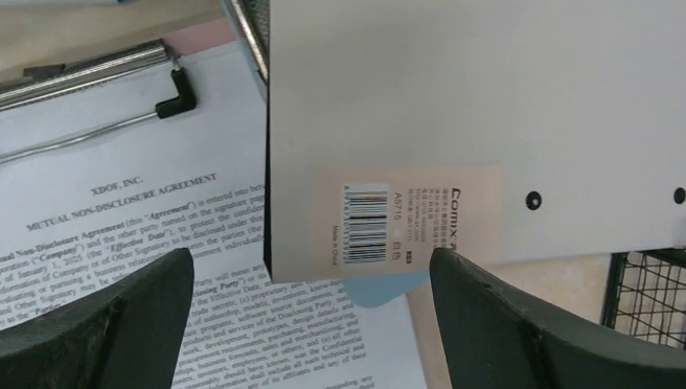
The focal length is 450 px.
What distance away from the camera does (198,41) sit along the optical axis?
0.173 metres

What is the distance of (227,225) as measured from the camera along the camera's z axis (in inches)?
7.51

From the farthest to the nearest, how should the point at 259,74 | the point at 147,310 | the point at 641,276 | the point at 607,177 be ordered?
the point at 641,276
the point at 607,177
the point at 259,74
the point at 147,310

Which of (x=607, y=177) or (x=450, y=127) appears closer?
(x=450, y=127)

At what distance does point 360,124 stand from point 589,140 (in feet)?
0.354

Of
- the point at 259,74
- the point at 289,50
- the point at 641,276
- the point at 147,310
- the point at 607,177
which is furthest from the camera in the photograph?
the point at 641,276

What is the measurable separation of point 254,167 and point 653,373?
15.6cm

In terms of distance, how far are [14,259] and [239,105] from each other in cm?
11.1

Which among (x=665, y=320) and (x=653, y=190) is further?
(x=665, y=320)

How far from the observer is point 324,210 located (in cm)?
16.2

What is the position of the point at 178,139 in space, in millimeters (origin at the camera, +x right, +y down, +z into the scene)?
(-66, -22, 178)

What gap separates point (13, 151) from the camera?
0.165m

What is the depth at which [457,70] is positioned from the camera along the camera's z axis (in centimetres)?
17.4

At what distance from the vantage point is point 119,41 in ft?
0.589

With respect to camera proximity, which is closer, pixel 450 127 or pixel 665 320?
pixel 450 127

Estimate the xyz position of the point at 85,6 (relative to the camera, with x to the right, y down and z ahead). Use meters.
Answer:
(-0.102, -0.074, 0.174)

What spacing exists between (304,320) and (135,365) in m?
0.114

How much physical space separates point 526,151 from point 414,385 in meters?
0.123

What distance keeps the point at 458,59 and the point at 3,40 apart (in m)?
0.177

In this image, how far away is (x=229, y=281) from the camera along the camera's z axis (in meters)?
0.197

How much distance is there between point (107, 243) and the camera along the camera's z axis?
182 mm

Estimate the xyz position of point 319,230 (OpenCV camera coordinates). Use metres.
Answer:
(-0.009, 0.013, 0.162)

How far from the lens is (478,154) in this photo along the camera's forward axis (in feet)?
0.594
